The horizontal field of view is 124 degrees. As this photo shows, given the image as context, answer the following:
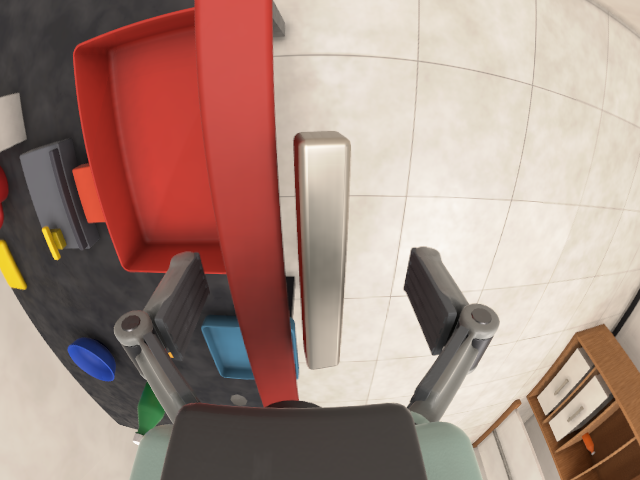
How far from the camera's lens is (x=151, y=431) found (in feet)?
0.149

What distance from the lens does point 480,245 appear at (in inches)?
47.34

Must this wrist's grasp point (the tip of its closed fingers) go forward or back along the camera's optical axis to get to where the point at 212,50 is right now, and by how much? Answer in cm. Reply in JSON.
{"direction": "back", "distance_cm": 8.2}

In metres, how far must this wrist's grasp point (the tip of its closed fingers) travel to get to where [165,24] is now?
0.236

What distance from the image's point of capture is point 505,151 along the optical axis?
979 mm

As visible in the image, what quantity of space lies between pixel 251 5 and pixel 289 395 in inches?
5.68

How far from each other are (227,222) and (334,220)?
28mm

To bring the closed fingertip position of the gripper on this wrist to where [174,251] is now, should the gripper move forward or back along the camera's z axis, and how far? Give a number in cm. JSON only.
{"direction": "forward", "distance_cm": 17.4}

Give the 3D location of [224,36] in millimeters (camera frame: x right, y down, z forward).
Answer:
(-21, -45, 52)

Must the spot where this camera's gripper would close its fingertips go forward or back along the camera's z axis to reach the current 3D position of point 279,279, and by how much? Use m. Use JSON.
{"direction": "back", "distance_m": 0.047}

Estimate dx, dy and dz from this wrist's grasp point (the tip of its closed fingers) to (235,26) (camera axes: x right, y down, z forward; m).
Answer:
(-0.012, -0.062, -0.084)

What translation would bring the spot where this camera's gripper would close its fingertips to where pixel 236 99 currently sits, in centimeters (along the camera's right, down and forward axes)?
(-1.2, -4.6, -7.5)

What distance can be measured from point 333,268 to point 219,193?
0.035m

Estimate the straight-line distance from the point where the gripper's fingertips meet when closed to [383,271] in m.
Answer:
1.164

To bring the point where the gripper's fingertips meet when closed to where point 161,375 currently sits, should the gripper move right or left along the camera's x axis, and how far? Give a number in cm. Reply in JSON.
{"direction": "left", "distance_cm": 3.9}

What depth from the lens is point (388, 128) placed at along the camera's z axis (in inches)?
37.32

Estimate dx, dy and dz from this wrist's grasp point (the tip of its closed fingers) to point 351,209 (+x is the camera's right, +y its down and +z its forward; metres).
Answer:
(0.125, -0.129, 0.970)

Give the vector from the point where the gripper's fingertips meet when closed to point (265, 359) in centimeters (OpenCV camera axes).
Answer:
(-1.4, 3.2, -2.9)

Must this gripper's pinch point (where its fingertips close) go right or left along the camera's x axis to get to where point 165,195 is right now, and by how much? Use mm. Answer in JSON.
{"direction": "left", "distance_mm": 164}

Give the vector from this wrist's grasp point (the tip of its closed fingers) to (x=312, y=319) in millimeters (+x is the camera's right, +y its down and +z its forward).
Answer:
(5, 9, -50)
